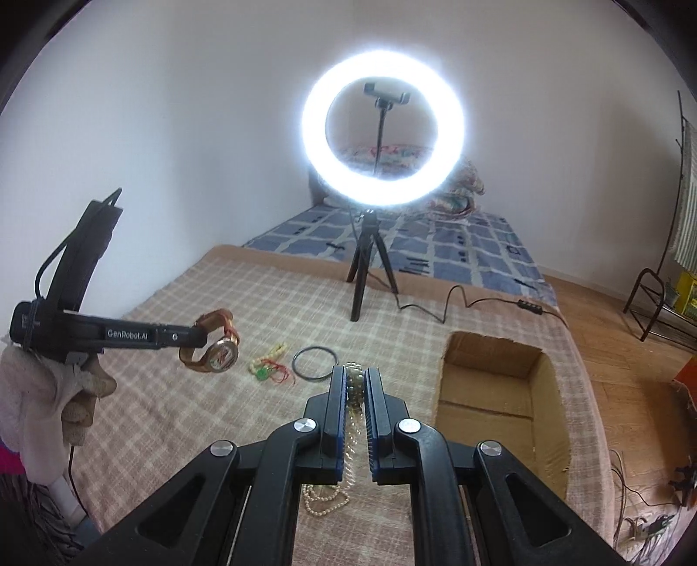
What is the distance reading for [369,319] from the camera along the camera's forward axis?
1.630 feet

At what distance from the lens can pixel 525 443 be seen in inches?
10.40

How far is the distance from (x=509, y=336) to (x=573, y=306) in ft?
3.940

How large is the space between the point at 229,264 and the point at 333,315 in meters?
0.354

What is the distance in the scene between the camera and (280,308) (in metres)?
0.516

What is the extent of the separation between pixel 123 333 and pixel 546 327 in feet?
2.194

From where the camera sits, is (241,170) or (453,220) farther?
(453,220)

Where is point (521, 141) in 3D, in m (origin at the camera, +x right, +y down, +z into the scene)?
(0.997, -0.944, 1.118)

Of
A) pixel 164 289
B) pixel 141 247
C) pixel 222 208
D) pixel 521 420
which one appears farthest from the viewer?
pixel 222 208

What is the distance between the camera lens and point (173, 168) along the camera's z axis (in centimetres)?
49.5

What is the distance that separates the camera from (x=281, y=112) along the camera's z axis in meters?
0.804

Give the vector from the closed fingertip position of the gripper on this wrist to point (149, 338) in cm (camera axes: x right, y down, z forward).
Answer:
(-13.9, -1.2, 1.6)

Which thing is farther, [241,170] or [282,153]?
[282,153]

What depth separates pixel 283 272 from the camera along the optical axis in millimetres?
635

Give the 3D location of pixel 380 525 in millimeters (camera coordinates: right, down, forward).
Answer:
(31, 229, 204)

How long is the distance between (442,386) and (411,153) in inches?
39.72

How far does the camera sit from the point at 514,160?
3.928 feet

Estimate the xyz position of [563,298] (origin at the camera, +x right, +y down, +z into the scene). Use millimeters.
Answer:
(1270, -28, 1226)

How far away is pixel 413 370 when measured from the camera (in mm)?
394

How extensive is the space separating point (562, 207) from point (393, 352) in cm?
161.9

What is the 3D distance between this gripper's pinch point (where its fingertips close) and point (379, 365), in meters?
0.281

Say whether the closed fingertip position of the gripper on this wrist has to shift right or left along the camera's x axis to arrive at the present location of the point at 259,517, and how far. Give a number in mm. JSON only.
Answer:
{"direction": "left", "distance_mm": 19}

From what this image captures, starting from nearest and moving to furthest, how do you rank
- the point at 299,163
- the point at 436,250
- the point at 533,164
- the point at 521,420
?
the point at 521,420, the point at 436,250, the point at 299,163, the point at 533,164

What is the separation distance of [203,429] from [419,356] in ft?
1.128

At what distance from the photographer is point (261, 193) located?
0.872 meters

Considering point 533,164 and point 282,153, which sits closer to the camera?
point 282,153

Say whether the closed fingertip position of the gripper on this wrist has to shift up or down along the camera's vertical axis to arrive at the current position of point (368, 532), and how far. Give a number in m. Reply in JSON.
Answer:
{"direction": "down", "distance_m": 0.196}
